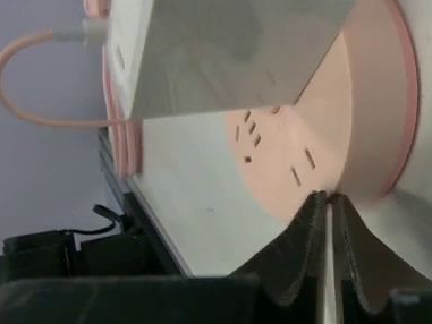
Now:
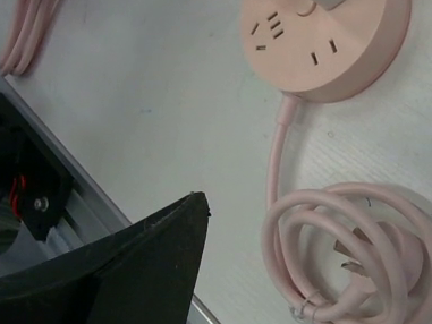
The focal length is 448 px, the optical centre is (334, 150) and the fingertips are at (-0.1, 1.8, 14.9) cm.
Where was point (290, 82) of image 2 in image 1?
[283, 208]
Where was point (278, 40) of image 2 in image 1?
[258, 149]
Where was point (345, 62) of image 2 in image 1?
[328, 183]
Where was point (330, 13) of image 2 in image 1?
[295, 108]
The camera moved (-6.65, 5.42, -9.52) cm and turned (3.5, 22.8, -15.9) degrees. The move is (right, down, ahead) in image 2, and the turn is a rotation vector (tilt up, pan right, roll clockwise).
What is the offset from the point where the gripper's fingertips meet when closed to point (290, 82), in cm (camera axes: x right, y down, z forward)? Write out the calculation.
Same point in image 1: (283, 208)
Lens distortion: small
With the camera's turn undone = (283, 208) rotated by (-3.5, -22.8, 15.9) degrees = (62, 200)
Disparity in x = 62 - 290 = -228 px
Pixels from centre = 62 - 334 = -272 px
Depth = (focal length * move right - pixels from centre * move ahead) / disparity = (448 * (-6.65) - (-272) * (-9.52)) / (-228) = (-2979.2 - 2589.44) / (-228) = -5568.64 / (-228) = 24.4 cm
Right of the camera = (x - centre x) * depth / focal length = (290 - 334) * 24.4 / 448 = -2.4 cm
Down from the camera = (y - centre y) * depth / focal length = (82 - 150) * 24.4 / 448 = -3.7 cm
From the fingertips = (right, down, depth) - fingertips = (-2.4, -3.7, 24.4) - (-0.1, 1.8, 14.9) = (-2.3, -5.5, 9.5) cm
Is that point where the fingertips would close? no
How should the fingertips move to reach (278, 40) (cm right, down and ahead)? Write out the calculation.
Same point in image 1: (258, 149)
Lens distortion: small
With the camera's turn undone = (258, 149) rotated by (-3.5, -22.8, 15.9) degrees = (52, 127)
Disparity in x = 52 - 278 = -226 px
Pixels from centre = 52 - 334 = -282 px
Depth = (focal length * move right - pixels from centre * move ahead) / disparity = (448 * (-6.65) - (-282) * (-9.52)) / (-226) = (-2979.2 - 2684.64) / (-226) = -5663.84 / (-226) = 25.1 cm
Right of the camera = (x - centre x) * depth / focal length = (278 - 334) * 25.1 / 448 = -3.1 cm
Down from the camera = (y - centre y) * depth / focal length = (40 - 150) * 25.1 / 448 = -6.2 cm
From the fingertips = (right, down, depth) - fingertips = (-3.1, -6.2, 25.1) - (-0.1, 1.8, 14.9) = (-3.0, -8.0, 10.2) cm
Is that point where the fingertips would close? no
